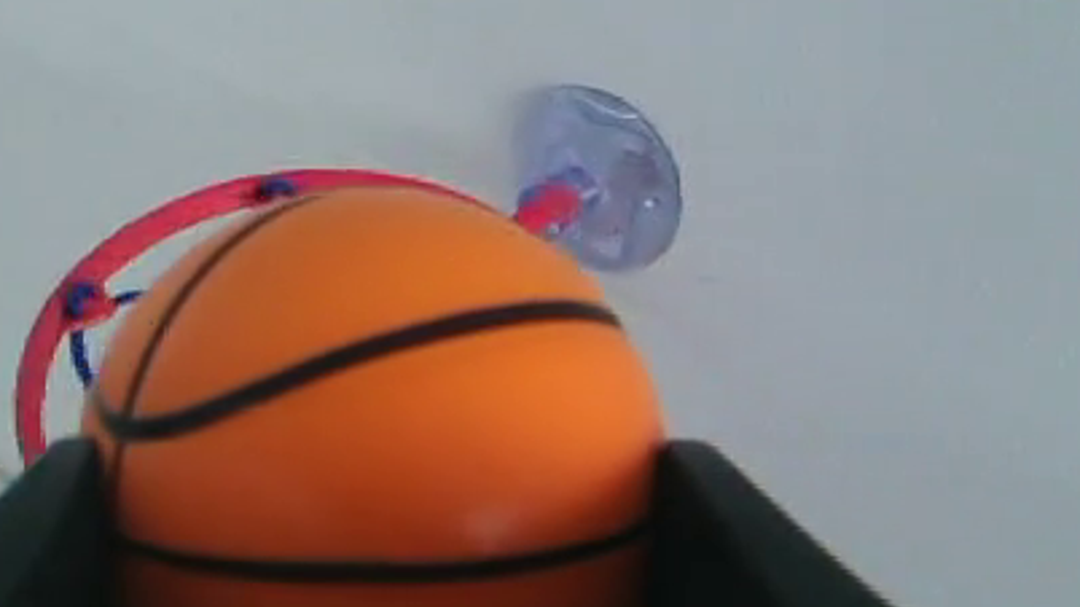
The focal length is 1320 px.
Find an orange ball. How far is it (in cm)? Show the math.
Pixel: (374, 425)
Endpoints: (114, 547), (652, 473)
Apparent size = sqrt((652 - 114)**2 + (547 - 473)**2) = 543 px
True size ~ 4.4 cm
Depth = focal length * true size / apparent size = 1320 * 4.4 / 543 = 10.7 cm
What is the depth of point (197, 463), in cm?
10.3
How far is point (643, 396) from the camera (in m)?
0.113
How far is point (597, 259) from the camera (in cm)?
27.7
